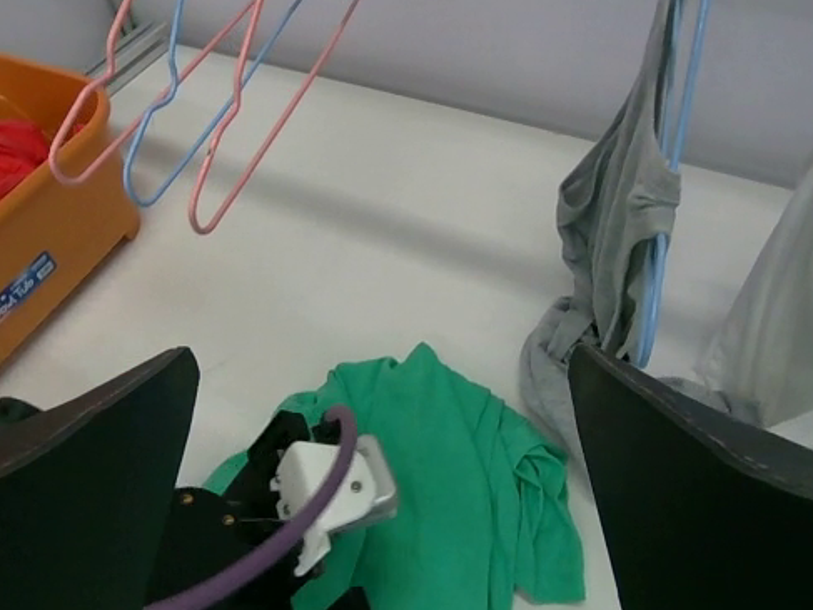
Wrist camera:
Input: Tell me whether the green garment located at 481,528 needs to go down or up in the image to reach the grey garment located at 601,241.
Output: up
Input: If I jog the gripper right, will it be heading away from the green garment located at 481,528? Reply YES or NO.
Output: NO
Input: Relative to the grey garment located at 601,241, is the gripper on the right? Reply YES or NO.
Output: NO
